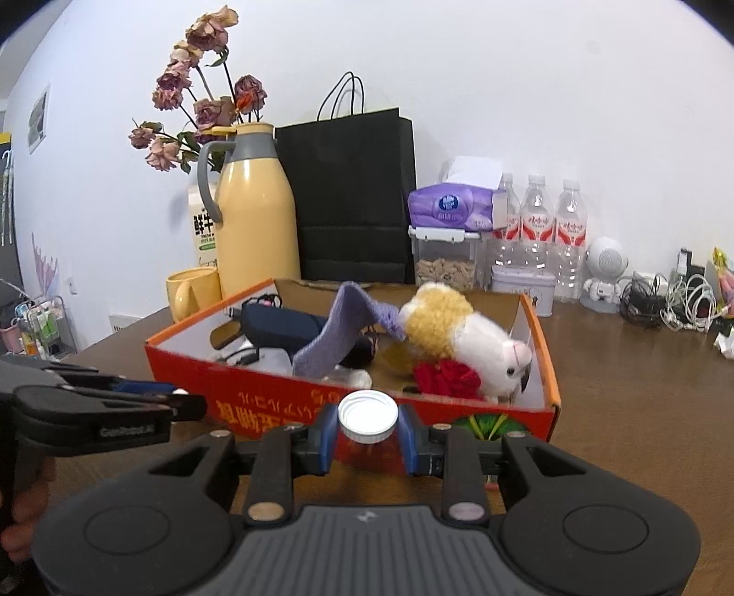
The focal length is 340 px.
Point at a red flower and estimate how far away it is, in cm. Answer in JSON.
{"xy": [449, 377], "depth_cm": 24.2}
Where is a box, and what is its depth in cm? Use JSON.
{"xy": [508, 280], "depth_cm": 49.0}
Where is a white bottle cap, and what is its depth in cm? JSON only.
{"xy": [368, 412], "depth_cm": 14.7}
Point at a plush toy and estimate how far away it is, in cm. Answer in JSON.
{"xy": [439, 319], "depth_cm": 25.5}
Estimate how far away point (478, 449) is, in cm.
8.8
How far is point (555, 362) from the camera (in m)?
0.352
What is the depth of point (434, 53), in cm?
48.4
